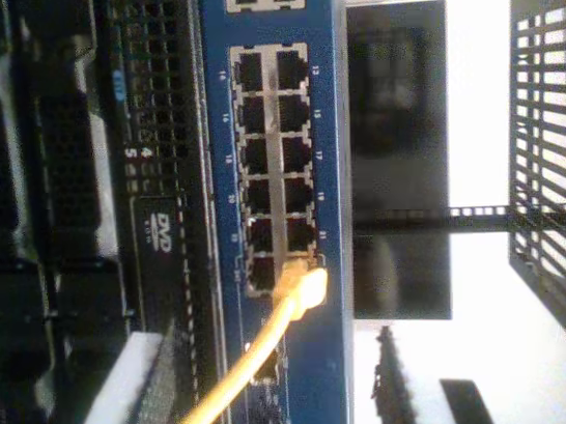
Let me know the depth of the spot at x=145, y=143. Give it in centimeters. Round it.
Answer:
That's 21 centimeters.
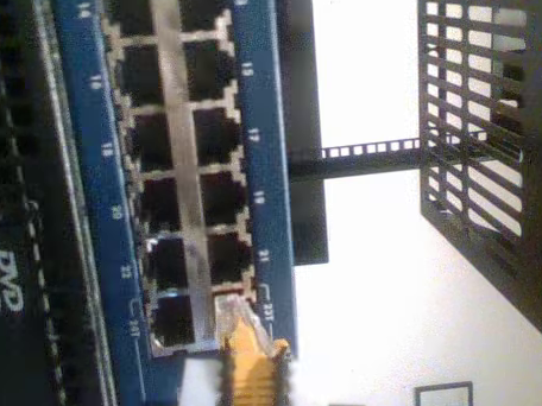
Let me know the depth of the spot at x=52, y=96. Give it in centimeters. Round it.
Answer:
That's 14 centimeters.
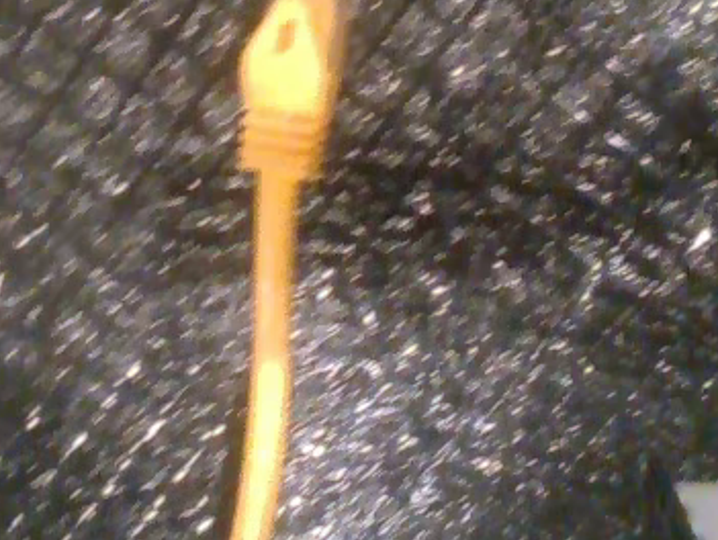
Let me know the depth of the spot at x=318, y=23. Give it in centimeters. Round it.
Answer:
That's 17 centimeters.
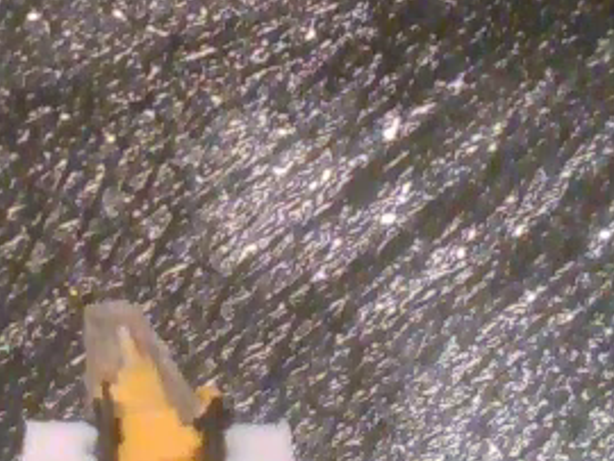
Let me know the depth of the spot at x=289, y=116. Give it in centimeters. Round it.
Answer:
That's 32 centimeters.
